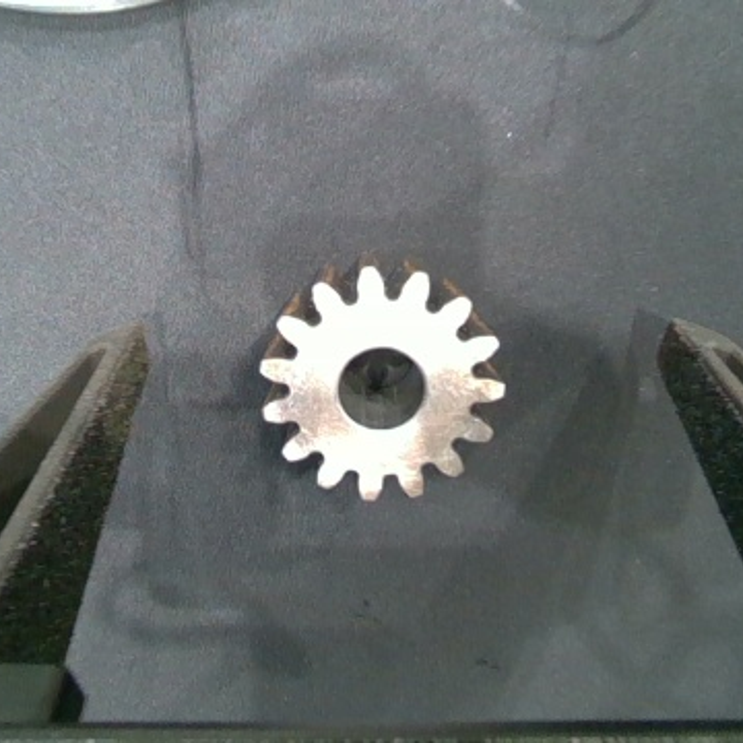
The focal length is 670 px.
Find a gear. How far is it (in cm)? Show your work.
Location: (376, 322)
Opposite edges: (269, 349), (471, 407)
Size in the image = sqrt((471 - 269)^2 + (407 - 349)^2) = 210 px
Actual size ≈ 3.6 cm
Distance = focal length * actual size / size in the image = 670 * 3.6 / 210 = 11.5 cm
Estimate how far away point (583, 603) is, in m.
0.15
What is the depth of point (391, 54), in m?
0.12
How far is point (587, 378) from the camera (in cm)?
13.8
